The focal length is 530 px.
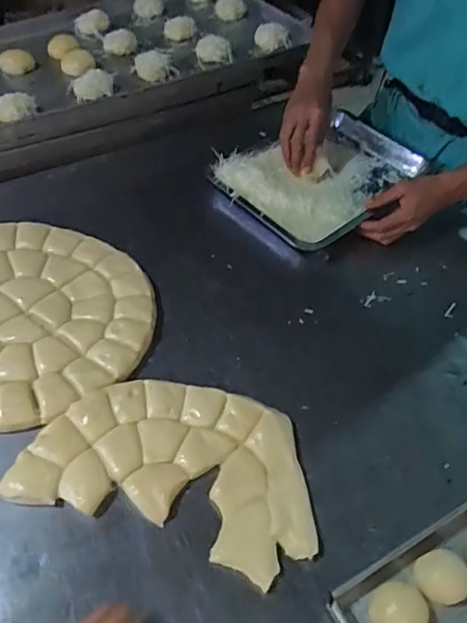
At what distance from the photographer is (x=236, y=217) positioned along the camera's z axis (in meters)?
0.823

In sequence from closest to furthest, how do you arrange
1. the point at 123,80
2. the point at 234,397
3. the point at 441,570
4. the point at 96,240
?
the point at 441,570 → the point at 234,397 → the point at 96,240 → the point at 123,80

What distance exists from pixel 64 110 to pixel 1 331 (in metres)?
0.400

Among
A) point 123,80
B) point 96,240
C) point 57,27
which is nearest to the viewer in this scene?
point 96,240

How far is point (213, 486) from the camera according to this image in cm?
56.5

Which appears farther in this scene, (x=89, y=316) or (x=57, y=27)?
(x=57, y=27)

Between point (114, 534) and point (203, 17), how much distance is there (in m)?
1.103

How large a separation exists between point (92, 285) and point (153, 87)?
40.0 cm

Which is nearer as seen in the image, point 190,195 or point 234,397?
point 234,397

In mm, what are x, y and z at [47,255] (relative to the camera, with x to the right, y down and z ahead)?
(-259, -77, 737)

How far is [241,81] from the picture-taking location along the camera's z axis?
102.4 centimetres

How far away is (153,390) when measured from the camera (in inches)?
24.16

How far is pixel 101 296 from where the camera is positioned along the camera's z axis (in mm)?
706

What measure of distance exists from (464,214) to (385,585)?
671 millimetres

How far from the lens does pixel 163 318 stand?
27.69 inches

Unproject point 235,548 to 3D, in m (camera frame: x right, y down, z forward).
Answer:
(0.002, 0.239, 0.524)

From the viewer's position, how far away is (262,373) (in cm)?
67.3

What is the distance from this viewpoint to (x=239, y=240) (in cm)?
80.4

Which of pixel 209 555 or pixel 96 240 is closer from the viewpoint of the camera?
pixel 209 555

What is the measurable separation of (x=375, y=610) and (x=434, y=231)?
0.622 meters

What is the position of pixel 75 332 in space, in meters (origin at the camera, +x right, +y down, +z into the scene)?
(-0.197, 0.027, 0.660)

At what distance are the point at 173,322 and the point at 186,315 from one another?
0.022m

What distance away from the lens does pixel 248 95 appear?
103.2 centimetres
